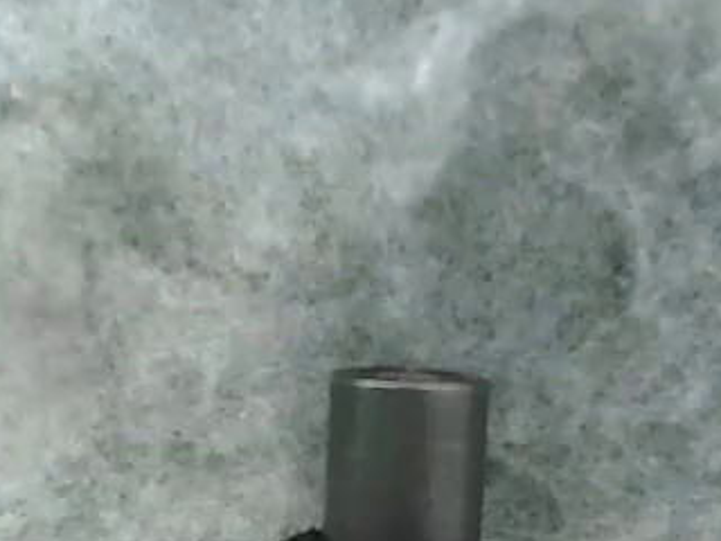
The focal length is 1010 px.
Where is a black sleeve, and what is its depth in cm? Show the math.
Position in the image: (402, 479)
Edge pixels: (323, 522), (478, 532)
Size in the image = sqrt((478 - 323)**2 + (532 - 522)**2) = 155 px
True size ~ 1.8 cm
Depth = focal length * true size / size in the image = 1010 * 1.8 / 155 = 11.7 cm
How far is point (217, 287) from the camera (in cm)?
12.8
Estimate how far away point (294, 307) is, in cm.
12.8
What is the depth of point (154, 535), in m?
0.135
